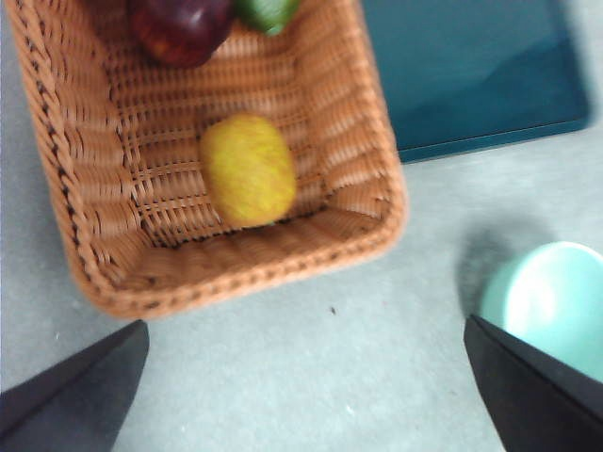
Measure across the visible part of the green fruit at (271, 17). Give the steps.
Actual size ≈ 3.4 cm
Opposite edges: (239, 17), (291, 17)
Size in pixels = 291 − 239 = 52 px
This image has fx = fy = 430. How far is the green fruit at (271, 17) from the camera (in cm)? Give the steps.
Distance from the camera = focal length × actual size / size in pixels = 430 × 3.4 / 52 = 28.1 cm
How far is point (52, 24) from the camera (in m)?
0.233
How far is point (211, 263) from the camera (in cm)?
25.5
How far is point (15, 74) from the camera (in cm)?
27.1
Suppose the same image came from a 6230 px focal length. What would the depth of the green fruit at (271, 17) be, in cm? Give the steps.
Distance from the camera = focal length × actual size / size in pixels = 6230 × 3.4 / 52 = 407.3 cm
